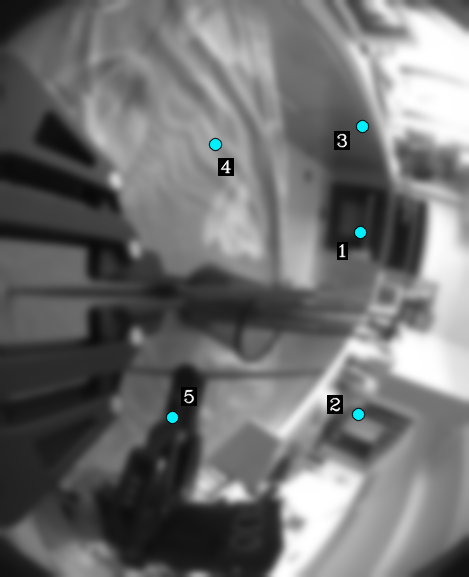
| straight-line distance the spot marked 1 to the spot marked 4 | 2.22 m. |
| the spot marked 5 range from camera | 0.12 m. |
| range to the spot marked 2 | 2.87 m. |
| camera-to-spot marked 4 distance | 0.22 m. |
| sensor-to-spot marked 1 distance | 1.97 m. |
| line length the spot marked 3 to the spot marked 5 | 1.33 m. |
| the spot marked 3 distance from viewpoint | 0.77 m. |
